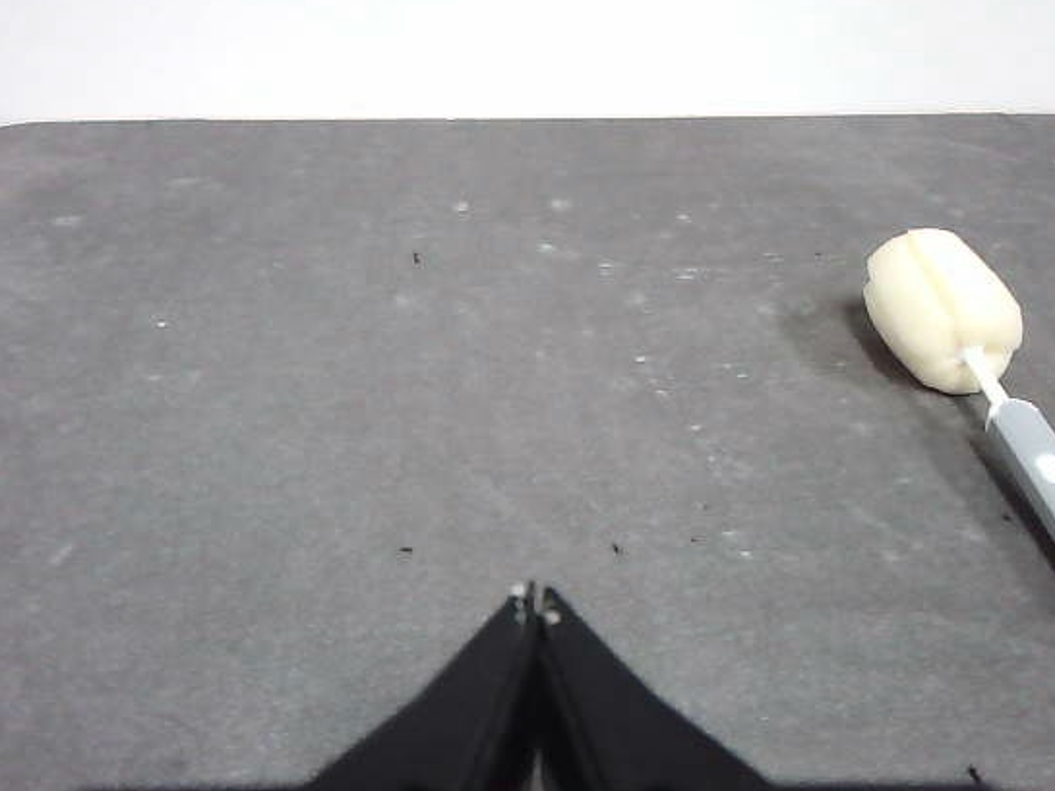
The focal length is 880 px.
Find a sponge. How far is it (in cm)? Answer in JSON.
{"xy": [935, 302], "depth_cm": 37.3}
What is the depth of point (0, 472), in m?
0.330
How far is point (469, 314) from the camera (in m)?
0.443
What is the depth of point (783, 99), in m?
0.725
